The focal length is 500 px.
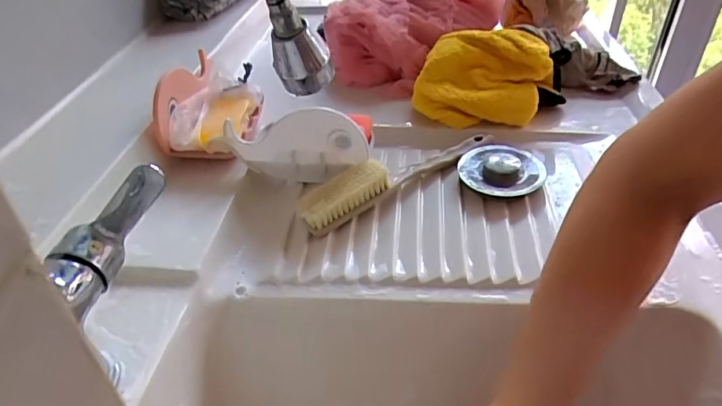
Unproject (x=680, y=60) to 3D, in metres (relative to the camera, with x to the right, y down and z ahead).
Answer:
(0.659, -0.292, 1.027)

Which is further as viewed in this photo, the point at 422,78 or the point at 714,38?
the point at 714,38

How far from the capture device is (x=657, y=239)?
0.313 meters

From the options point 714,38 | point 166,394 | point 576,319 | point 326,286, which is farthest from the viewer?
point 714,38

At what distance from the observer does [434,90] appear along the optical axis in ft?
1.858

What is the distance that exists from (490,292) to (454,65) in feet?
0.914

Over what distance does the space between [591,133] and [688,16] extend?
613 millimetres

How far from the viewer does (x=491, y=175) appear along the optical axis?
0.481 metres

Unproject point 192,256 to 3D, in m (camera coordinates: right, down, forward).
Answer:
(-0.148, 0.047, 0.437)

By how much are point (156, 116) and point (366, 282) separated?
27.1 centimetres

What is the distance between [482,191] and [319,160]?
16.2 centimetres

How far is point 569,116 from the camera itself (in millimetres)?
573

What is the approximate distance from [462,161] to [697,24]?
78.7 centimetres

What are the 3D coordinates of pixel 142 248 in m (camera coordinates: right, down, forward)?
(-0.189, 0.039, 0.431)

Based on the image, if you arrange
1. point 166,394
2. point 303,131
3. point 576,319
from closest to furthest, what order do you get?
point 576,319 → point 166,394 → point 303,131

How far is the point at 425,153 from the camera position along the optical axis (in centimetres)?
54.4

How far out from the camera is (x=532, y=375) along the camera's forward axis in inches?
12.57

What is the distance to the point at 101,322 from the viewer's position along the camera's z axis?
0.390 metres

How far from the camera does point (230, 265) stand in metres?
0.442

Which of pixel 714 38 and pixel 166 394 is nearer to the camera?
pixel 166 394

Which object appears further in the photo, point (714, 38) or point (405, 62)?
point (714, 38)

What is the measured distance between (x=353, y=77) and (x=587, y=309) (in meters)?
0.438

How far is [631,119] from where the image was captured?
0.573 metres
